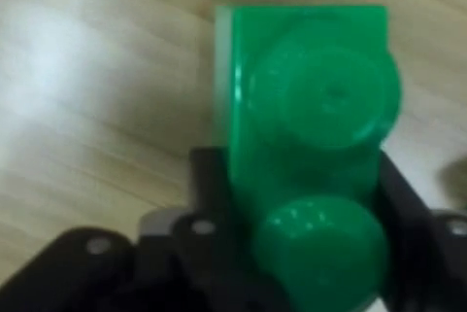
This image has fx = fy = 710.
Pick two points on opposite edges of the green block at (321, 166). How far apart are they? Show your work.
Actual span ≈ 3.1 cm
Edge pixels: (228, 168), (379, 166)
Span in pixels = √((379 − 228)² + (168 − 166)²) = 151 px
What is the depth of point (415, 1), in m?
0.196
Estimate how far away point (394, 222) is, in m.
0.139
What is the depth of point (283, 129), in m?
0.132
